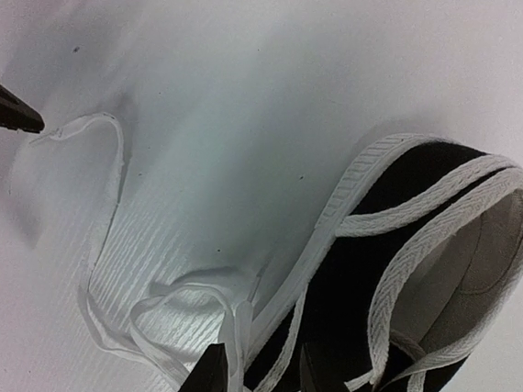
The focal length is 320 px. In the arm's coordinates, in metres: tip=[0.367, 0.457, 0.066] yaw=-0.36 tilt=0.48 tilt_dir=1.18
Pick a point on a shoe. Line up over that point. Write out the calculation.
Shoe: pixel (422, 244)
Going straight down, the gripper lands at: (262, 319)
Error right in the image ≈ 0.049 m
Error up in the image ≈ 0.037 m
Image right, in the arm's axes = (cos(yaw), sin(yaw)) = (cos(-0.36), sin(-0.36)) = (0.936, -0.352)
Image up, in the arm's axes = (-sin(yaw), cos(yaw)) = (0.352, 0.936)
Move = error right · image right + error up · image up = 0.049 · (0.936, -0.352) + 0.037 · (0.352, 0.936) = (0.059, 0.017) m
Target = tip + move = (0.367, 0.457) + (0.059, 0.017) = (0.426, 0.474) m
Length of the move = √(0.059² + 0.017²) = 0.061 m
Already lined up (within 0.02 m)? 0.061 ≥ 0.02, so no
